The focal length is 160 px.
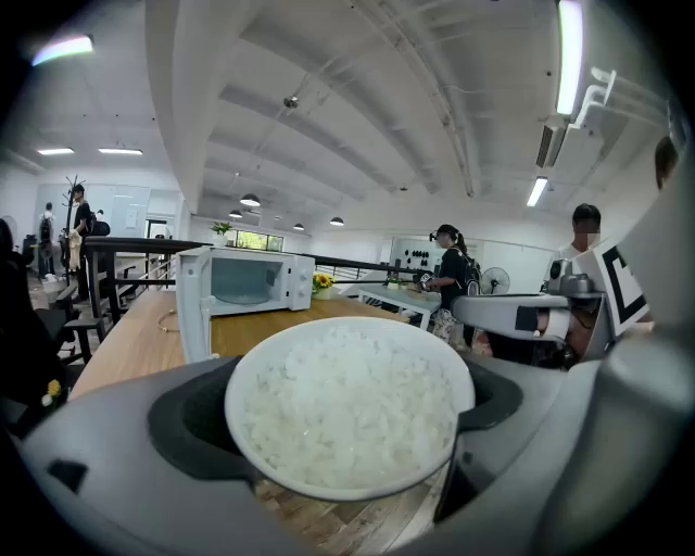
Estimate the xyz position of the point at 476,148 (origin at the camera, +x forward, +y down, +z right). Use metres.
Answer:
(2.015, -2.328, 2.280)

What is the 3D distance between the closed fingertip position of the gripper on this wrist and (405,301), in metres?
1.39

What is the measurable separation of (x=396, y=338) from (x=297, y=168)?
517.5 cm

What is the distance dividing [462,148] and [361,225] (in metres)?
4.28

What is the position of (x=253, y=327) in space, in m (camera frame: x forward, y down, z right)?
(0.503, 0.168, -0.323)

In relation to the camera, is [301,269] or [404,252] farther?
[404,252]

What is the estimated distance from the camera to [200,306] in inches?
7.79

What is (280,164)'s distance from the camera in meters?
3.67

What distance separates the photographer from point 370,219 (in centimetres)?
584.2

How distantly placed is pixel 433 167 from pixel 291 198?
4.83 meters

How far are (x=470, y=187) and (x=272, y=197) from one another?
6.30 metres

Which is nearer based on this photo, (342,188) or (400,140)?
(400,140)

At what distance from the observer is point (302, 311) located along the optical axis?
2.465ft

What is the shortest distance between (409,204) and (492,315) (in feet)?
18.93

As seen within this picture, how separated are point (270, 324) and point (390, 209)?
574.6cm

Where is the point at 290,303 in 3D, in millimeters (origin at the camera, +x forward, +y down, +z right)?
(709, 113, -260)

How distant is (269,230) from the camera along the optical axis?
601.4 centimetres

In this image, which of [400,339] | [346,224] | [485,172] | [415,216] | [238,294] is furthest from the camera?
[346,224]

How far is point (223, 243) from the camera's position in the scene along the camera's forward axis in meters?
0.54

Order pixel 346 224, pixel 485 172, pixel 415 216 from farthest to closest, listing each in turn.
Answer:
pixel 346 224
pixel 415 216
pixel 485 172

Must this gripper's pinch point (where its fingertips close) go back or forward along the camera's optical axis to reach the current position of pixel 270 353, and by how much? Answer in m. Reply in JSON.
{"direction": "back", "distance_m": 0.029}

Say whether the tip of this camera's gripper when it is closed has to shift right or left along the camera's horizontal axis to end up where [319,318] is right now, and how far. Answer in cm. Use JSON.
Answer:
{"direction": "left", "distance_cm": 13.1}

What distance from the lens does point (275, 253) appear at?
0.64 metres

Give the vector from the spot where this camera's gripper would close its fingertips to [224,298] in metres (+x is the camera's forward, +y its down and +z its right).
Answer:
(0.477, 0.029, -0.524)

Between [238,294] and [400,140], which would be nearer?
[238,294]

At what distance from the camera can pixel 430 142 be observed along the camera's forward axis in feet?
8.38

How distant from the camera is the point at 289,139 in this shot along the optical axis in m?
2.96
